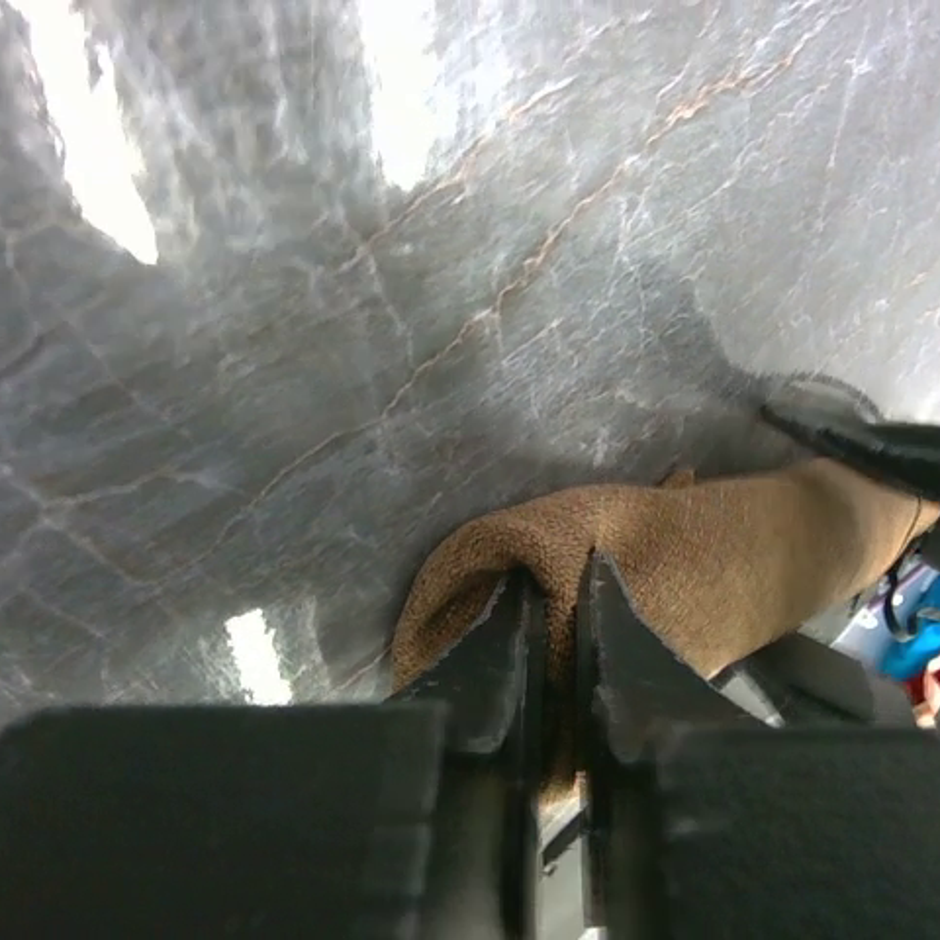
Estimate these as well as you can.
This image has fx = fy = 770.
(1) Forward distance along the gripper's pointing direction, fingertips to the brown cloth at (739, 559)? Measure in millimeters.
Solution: About 18 millimetres, forward only.
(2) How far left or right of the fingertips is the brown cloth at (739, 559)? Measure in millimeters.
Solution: 40 millimetres right or so.
